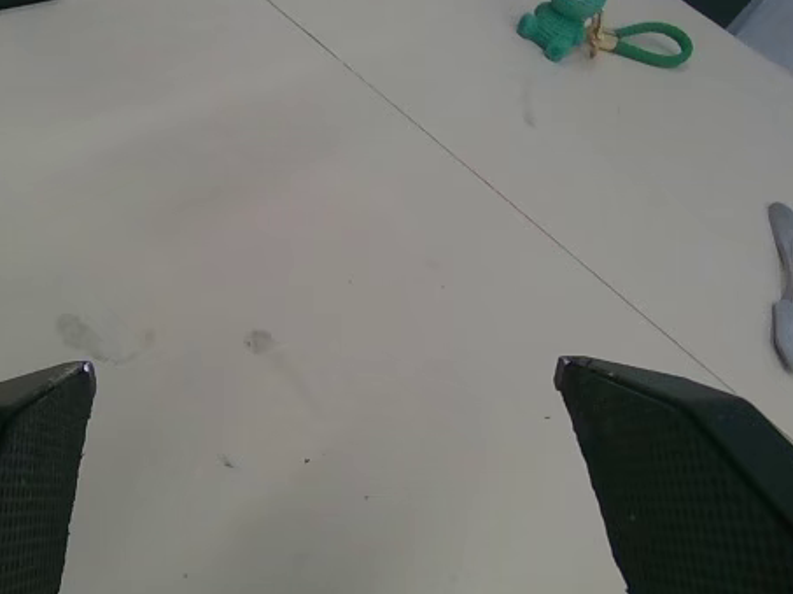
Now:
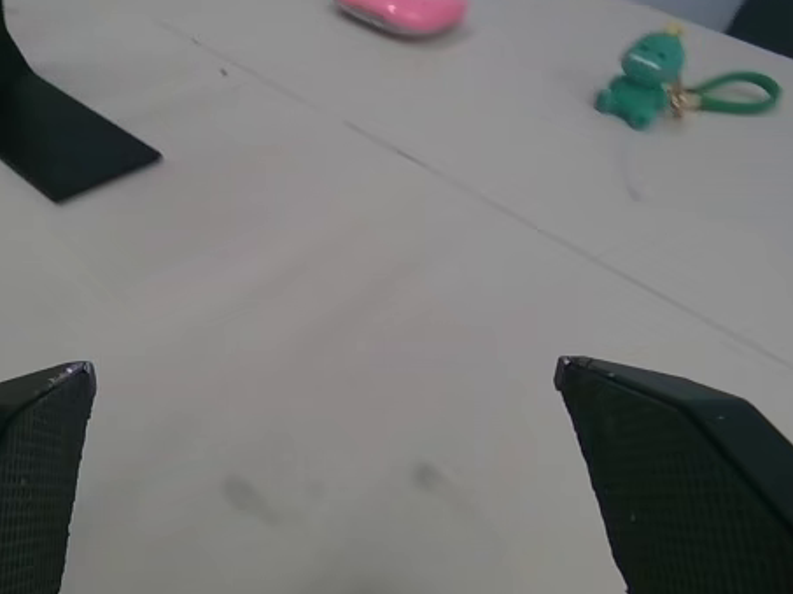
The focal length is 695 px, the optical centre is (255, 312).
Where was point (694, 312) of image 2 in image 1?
[551, 237]
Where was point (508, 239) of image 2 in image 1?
[397, 140]
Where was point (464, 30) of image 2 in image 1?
out of view
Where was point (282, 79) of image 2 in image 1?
out of view
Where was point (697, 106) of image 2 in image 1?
[612, 48]
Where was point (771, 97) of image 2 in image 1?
[683, 53]
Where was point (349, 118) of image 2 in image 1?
out of view
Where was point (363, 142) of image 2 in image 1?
[276, 19]
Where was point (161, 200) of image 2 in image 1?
[50, 38]
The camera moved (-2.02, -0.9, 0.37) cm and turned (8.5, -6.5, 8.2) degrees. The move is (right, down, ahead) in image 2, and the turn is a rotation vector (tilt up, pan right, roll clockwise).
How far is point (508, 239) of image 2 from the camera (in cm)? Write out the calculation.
Match in image 1: (397, 140)
Lens distortion: small
Corrected for the turn = (397, 140) rotated by (-8.5, 6.5, -8.2) degrees = (457, 219)
Disparity in x = 457 - 508 = -51 px
Pixels from centre = 457 - 255 = 202 px
Depth = (focal length * move right - pixels from centre * move ahead) / disparity = (695 * (-2.02) - 202 * 0.37) / (-51) = (-1403.9 - 74.74) / (-51) = -1478.64 / (-51) = 29.0 cm
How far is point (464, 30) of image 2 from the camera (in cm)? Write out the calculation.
Match in image 1: out of view, so can't triangulate
Depth by eye: about 45.7 cm
